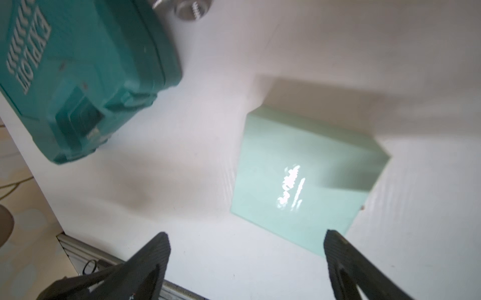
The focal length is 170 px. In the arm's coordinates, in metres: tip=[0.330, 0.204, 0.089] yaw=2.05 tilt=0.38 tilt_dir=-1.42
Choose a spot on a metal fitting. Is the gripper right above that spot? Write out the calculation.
Metal fitting: at (191, 10)
Spot straight below the gripper: (262, 196)
Gap right in the picture: about -0.072 m
Gap up in the picture: about 0.132 m
Picture right, in the arm's axes = (cos(yaw), sin(yaw)) = (cos(2.05), sin(2.05)) = (-0.461, 0.887)
Picture up, in the arm's axes = (-sin(yaw), cos(yaw)) = (-0.887, -0.461)
Move = gap right * picture right + gap up * picture up = -0.072 * (-0.461, 0.887) + 0.132 * (-0.887, -0.461) = (-0.084, -0.125) m
Goal = tip + move = (0.330, 0.204) + (-0.084, -0.125) = (0.246, 0.079) m
Length of the move = sqrt((-0.084)^2 + (-0.125)^2) = 0.151 m
Lined up (within 0.02 m)? 0.151 >= 0.02, so no
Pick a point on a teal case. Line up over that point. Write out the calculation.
Teal case: at (78, 77)
Spot straight below the gripper: (262, 196)
Gap right in the picture: about -0.169 m
Gap up in the picture: about 0.083 m
Picture right, in the arm's axes = (cos(yaw), sin(yaw)) = (cos(2.05), sin(2.05)) = (-0.461, 0.887)
Picture up, in the arm's axes = (-sin(yaw), cos(yaw)) = (-0.887, -0.461)
Move = gap right * picture right + gap up * picture up = -0.169 * (-0.461, 0.887) + 0.083 * (-0.887, -0.461) = (0.004, -0.188) m
Goal = tip + move = (0.330, 0.204) + (0.004, -0.188) = (0.334, 0.016) m
Length of the move = sqrt(0.004^2 + (-0.188)^2) = 0.188 m
Lined up to begin with (within 0.02 m)? 0.188 >= 0.02, so no
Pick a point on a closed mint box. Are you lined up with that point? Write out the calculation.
Closed mint box: at (307, 179)
Spot straight below the gripper: (262, 196)
Gap right in the picture: about 0.031 m
Gap up in the picture: about 0.021 m
Picture right, in the arm's axes = (cos(yaw), sin(yaw)) = (cos(2.05), sin(2.05)) = (-0.461, 0.887)
Picture up, in the arm's axes = (-sin(yaw), cos(yaw)) = (-0.887, -0.461)
Move = gap right * picture right + gap up * picture up = 0.031 * (-0.461, 0.887) + 0.021 * (-0.887, -0.461) = (-0.033, 0.018) m
Goal = tip + move = (0.330, 0.204) + (-0.033, 0.018) = (0.297, 0.222) m
Length of the move = sqrt((-0.033)^2 + 0.018^2) = 0.038 m
Lined up (within 0.02 m)? 0.038 >= 0.02, so no
